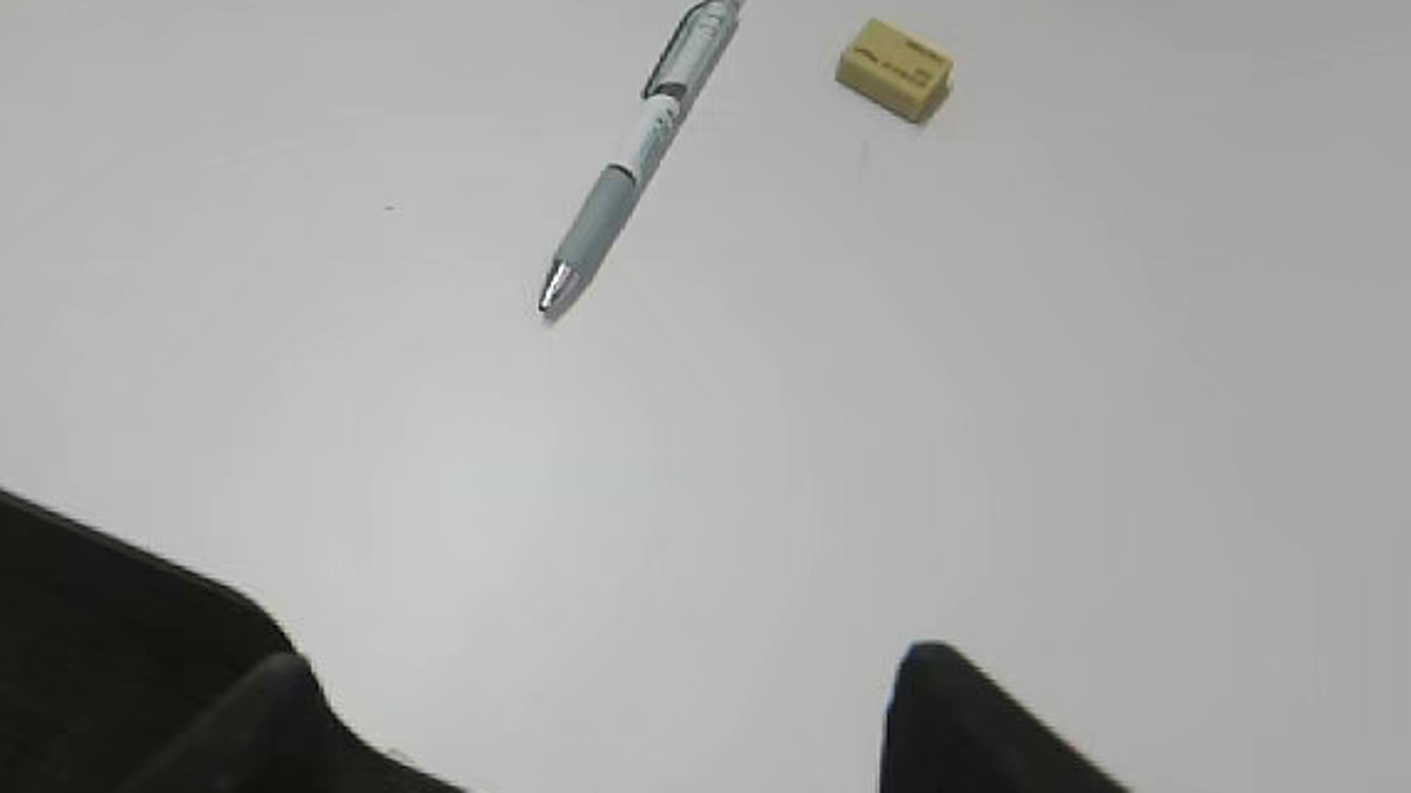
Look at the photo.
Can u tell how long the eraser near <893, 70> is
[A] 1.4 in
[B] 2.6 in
A
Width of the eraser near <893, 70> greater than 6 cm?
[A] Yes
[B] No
B
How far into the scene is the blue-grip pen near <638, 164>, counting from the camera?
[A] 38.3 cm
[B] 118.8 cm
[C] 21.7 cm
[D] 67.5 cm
A
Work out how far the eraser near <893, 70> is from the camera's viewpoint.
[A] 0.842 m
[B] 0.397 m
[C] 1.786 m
B
